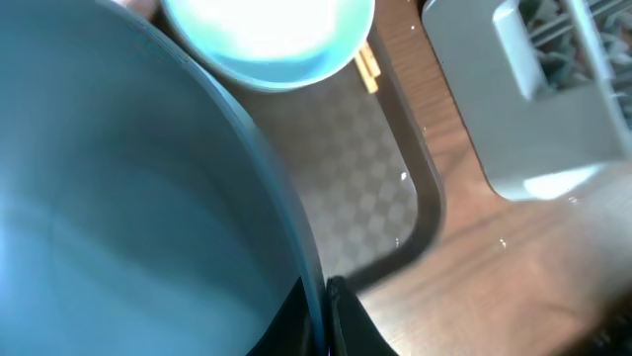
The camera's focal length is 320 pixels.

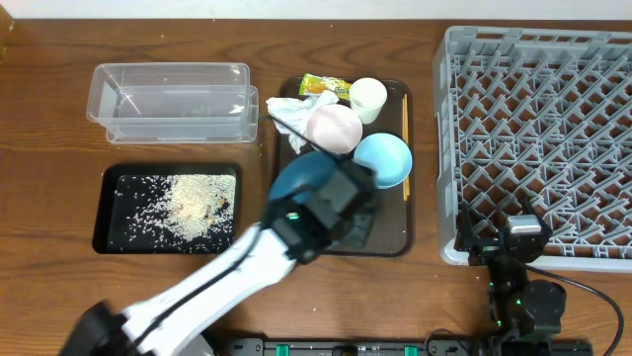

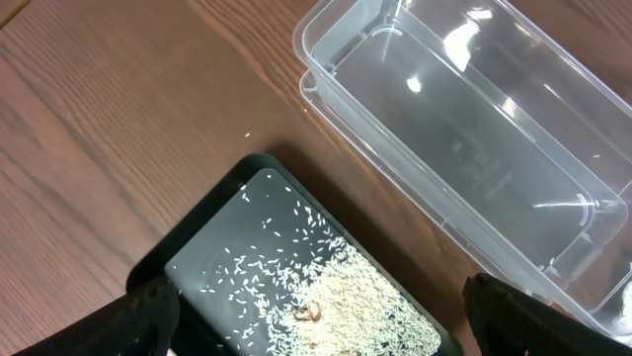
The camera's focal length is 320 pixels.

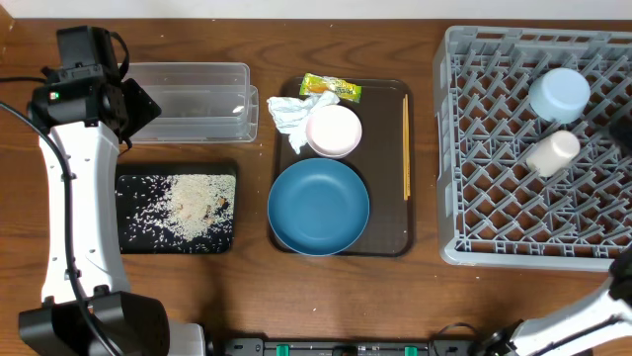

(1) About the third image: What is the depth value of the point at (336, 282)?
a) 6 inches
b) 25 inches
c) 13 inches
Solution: c)
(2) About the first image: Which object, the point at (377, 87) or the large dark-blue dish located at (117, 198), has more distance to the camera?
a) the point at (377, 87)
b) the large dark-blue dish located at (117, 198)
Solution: a)
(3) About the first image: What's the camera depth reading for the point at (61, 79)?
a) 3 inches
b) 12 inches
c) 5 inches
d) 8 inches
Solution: c)
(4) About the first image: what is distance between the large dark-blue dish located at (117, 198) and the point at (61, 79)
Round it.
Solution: 2 inches
